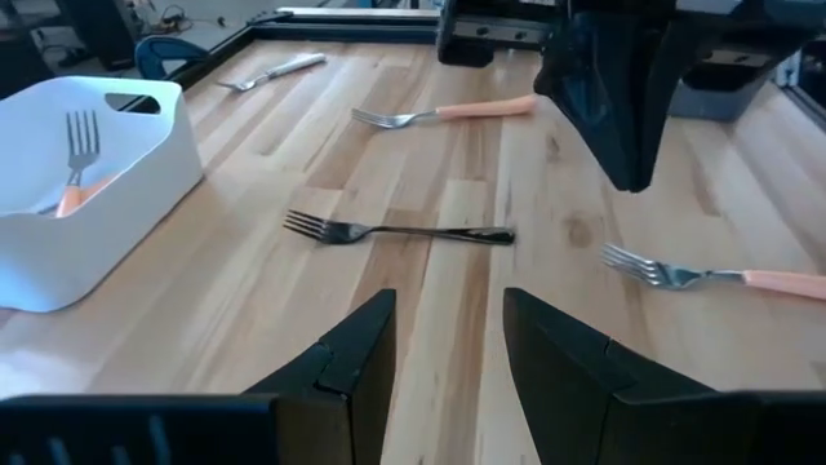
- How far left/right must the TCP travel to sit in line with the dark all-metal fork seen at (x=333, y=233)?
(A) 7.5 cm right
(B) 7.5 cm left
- B
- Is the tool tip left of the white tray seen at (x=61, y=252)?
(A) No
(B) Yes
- A
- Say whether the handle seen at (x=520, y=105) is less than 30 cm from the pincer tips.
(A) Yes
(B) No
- B
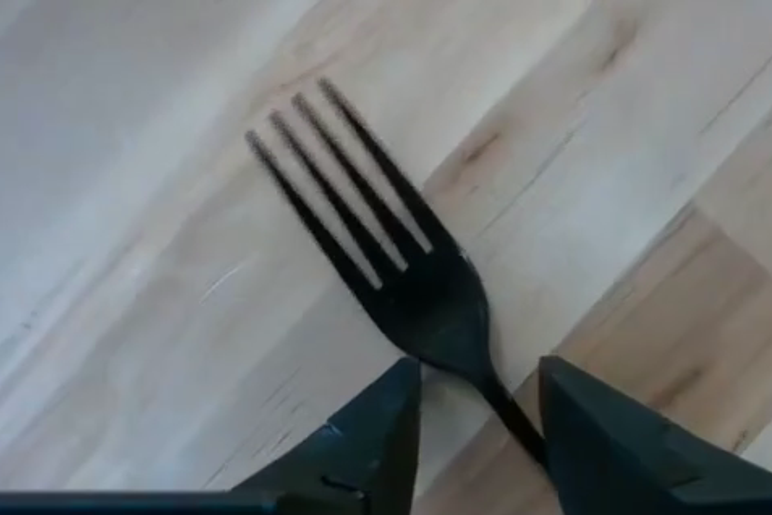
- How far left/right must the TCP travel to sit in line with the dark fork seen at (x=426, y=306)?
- 1.2 cm left.
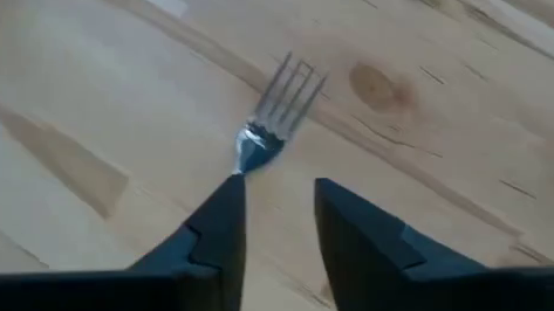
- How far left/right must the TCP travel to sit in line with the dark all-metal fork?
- 0.3 cm left.
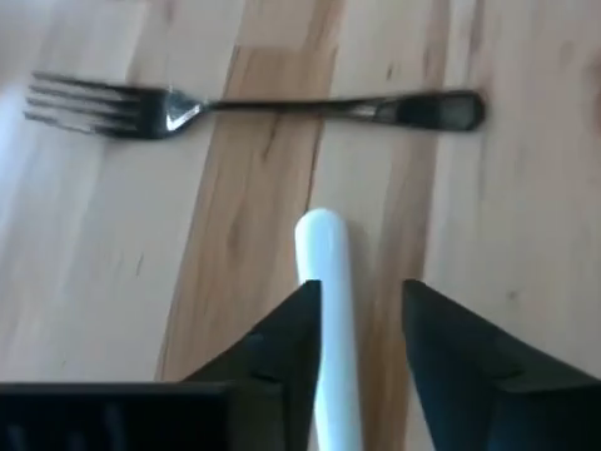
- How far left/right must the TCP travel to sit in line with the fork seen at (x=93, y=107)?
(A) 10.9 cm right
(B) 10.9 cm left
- B
